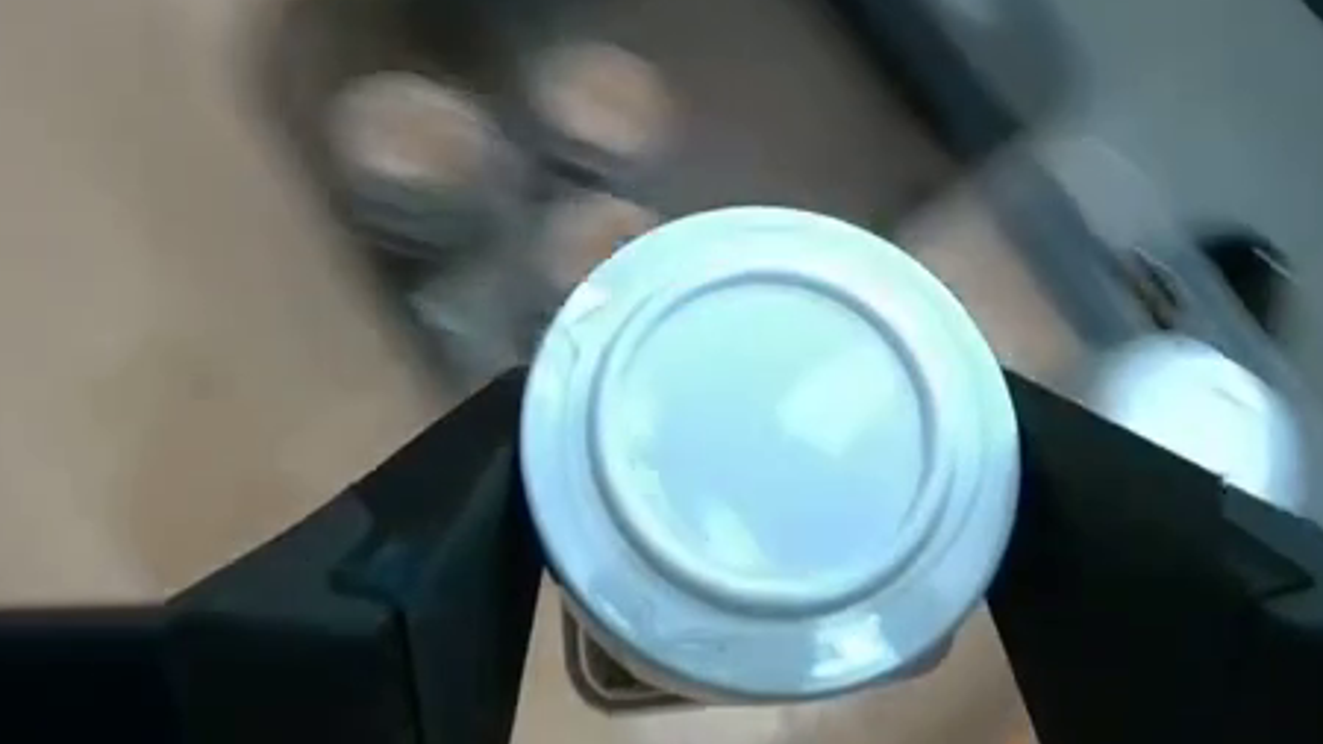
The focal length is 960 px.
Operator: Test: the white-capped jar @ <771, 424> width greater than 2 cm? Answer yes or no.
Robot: Yes
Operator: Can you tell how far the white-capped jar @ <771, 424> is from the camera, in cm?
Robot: 8.5
